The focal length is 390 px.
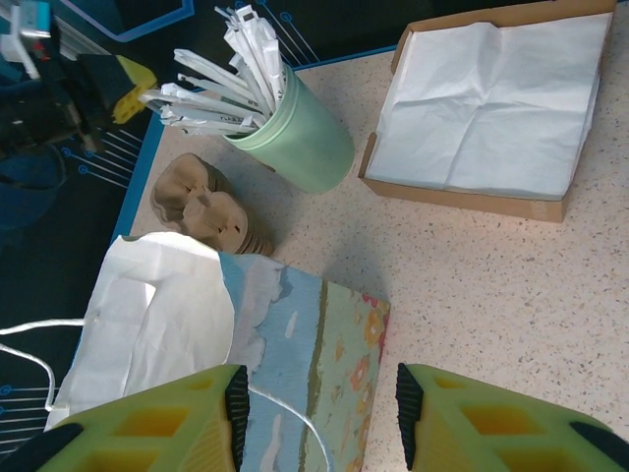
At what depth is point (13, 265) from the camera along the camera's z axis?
68.0cm

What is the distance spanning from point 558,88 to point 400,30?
0.850 ft

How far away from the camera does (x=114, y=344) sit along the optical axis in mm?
306

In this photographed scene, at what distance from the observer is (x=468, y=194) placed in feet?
1.228

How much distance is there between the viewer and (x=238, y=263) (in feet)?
0.777

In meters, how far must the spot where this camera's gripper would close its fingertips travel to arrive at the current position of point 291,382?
0.210

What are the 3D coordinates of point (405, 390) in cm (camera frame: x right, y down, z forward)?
(2.0, 3.3, 8.5)

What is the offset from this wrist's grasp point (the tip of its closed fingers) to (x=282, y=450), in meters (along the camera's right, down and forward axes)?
(-0.026, 0.123, 0.194)

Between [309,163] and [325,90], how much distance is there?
179 mm

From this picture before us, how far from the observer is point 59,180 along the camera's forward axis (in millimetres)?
730

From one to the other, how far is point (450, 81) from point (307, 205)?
0.239 metres

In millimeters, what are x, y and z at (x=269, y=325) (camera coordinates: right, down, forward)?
(-33, 61, 275)

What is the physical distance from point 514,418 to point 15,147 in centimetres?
42.7

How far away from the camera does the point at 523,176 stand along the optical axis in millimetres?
357

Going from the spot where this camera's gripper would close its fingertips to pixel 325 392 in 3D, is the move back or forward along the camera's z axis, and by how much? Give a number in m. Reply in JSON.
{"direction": "forward", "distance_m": 0.233}

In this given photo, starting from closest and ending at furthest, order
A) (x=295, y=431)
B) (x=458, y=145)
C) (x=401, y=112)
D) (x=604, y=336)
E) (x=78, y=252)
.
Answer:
1. (x=295, y=431)
2. (x=604, y=336)
3. (x=458, y=145)
4. (x=401, y=112)
5. (x=78, y=252)

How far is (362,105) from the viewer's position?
54.4cm

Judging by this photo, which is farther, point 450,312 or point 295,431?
point 450,312

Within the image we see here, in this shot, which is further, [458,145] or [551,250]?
[458,145]

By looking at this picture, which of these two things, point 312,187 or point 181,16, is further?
point 181,16

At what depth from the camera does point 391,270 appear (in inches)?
17.72

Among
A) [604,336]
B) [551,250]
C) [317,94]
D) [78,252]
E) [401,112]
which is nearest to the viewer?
[604,336]

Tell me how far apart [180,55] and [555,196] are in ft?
1.340

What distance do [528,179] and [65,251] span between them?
0.798m

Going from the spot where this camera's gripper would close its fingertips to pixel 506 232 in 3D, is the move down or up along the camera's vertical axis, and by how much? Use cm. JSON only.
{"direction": "up", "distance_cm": 4.2}

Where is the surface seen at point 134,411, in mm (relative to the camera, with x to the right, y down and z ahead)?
(-33, 31, 69)

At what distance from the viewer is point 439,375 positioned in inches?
3.20
